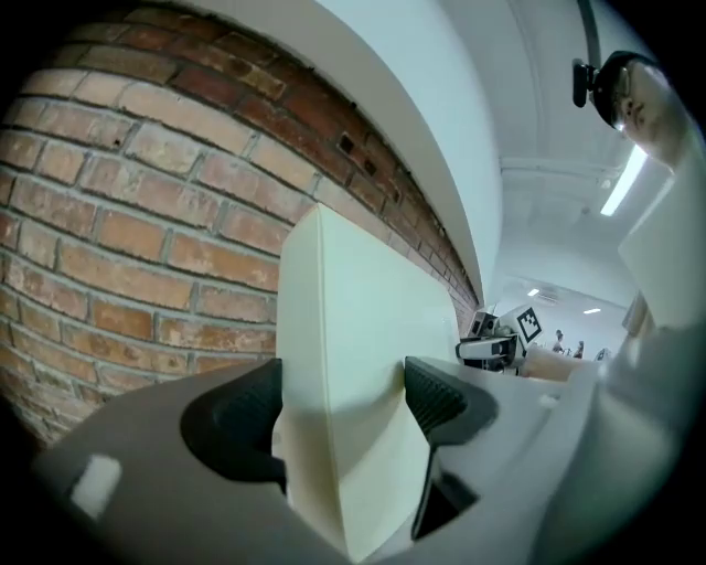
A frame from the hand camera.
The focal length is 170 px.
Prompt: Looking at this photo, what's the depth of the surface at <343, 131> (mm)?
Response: 271 mm.

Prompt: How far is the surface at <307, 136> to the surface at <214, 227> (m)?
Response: 0.217 m.

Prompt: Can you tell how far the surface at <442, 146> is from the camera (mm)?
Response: 264 mm.

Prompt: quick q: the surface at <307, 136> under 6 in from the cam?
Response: No.

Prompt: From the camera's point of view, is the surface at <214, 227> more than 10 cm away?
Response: Yes.

